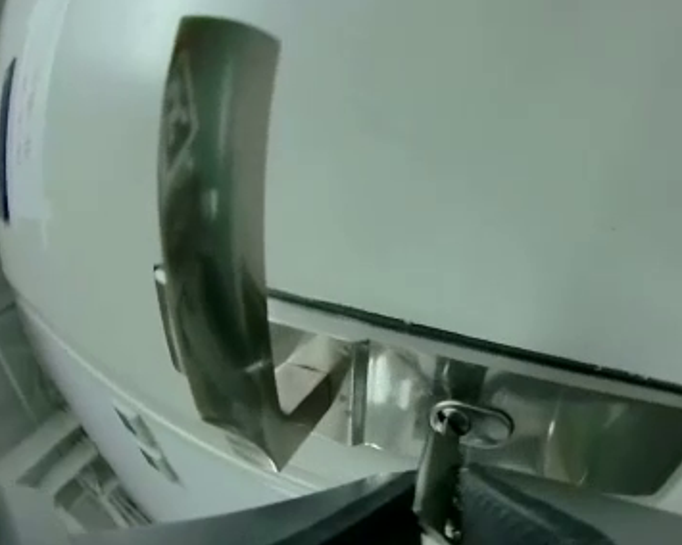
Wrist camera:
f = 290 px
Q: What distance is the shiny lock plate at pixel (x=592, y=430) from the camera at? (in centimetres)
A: The camera is 9 centimetres from the shiny lock plate at pixel (x=592, y=430).
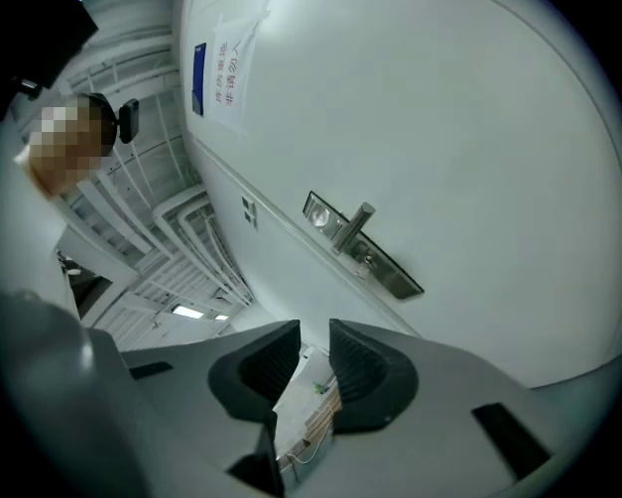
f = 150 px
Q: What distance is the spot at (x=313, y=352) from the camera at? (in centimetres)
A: The camera is 255 centimetres from the spot at (x=313, y=352).
